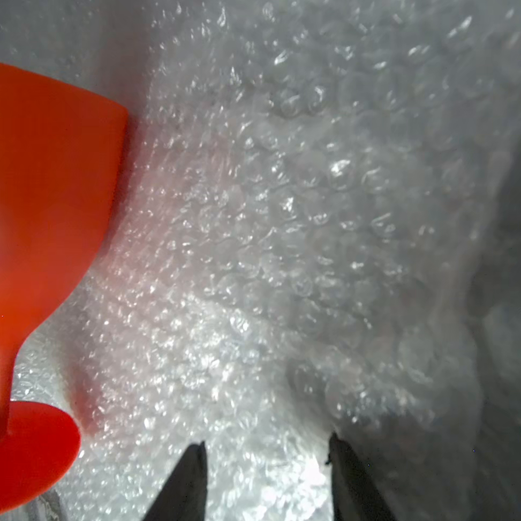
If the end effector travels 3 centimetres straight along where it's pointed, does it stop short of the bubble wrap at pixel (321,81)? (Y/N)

Y.

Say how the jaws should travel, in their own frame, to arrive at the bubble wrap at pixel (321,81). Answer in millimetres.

right: 12 / up: 85 / forward: 45

